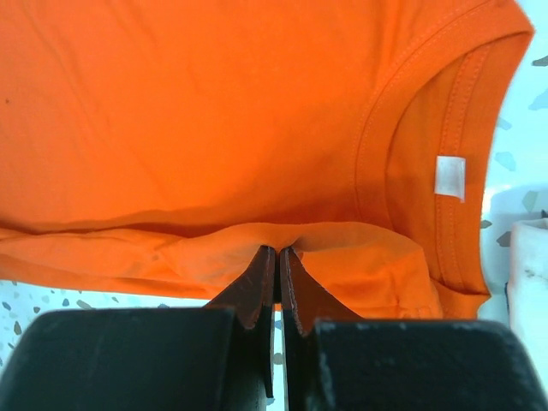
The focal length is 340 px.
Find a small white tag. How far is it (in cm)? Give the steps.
Location: (451, 167)
Edge pixels: (449, 196), (451, 157)
Apparent size = √((451 − 449)² + (196 − 157)²) = 39 px
Physical size ≈ 2.5 cm
Depth = focal length × physical size / apparent size = 340 × 2.5 / 39 = 21.8 cm
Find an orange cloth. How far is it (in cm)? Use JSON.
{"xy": [180, 136], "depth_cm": 28.2}
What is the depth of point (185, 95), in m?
0.269
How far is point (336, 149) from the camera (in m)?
0.243
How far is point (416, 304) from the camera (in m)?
0.233
